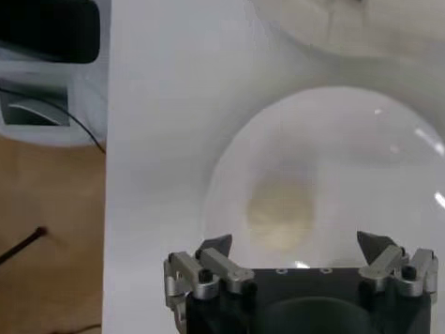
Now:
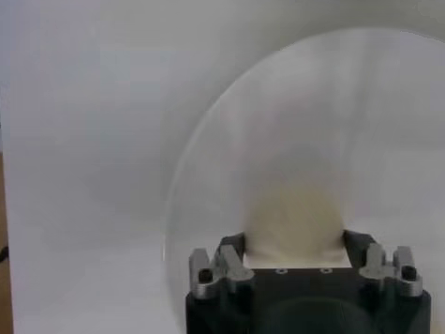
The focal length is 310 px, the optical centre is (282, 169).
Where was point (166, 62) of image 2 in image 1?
[208, 103]
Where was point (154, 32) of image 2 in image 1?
[201, 84]
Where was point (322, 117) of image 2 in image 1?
[306, 143]
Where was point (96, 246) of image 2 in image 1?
[156, 218]
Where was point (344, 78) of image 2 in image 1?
[321, 119]
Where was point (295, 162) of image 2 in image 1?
[287, 171]
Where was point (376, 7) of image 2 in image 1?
[345, 73]
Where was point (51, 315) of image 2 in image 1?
[125, 261]
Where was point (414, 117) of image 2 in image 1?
[367, 146]
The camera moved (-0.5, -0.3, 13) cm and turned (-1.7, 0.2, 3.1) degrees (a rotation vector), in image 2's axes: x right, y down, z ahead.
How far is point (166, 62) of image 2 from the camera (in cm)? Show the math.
Match in image 1: (208, 103)
Lens distortion: small
Corrected for the turn = (208, 103) rotated by (1.7, -0.2, -3.1) degrees = (203, 97)
Parallax in x = 203 - 166 = 37 px
Pixels from centre = 203 - 282 = -79 px
Depth = (focal length × move right - pixels from centre × move ahead) / parallax = (310 × (-0.5) - (-79) × 13) / 37 = (-155 - (-1027)) / 37 = 872 / 37 = 23.6 cm
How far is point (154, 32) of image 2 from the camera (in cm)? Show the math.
Match in image 1: (201, 84)
Lens distortion: small
Corrected for the turn = (201, 84) rotated by (1.7, -0.2, -3.1) degrees = (194, 79)
Parallax in y = 79 - 32 = 47 px
Pixels from centre = 79 - 169 = -90 px
Depth = (focal length × move down - pixels from centre × move ahead) / parallax = (310 × (-0.3) - (-90) × 13) / 47 = (-93 - (-1170)) / 47 = 1077 / 47 = 22.9 cm
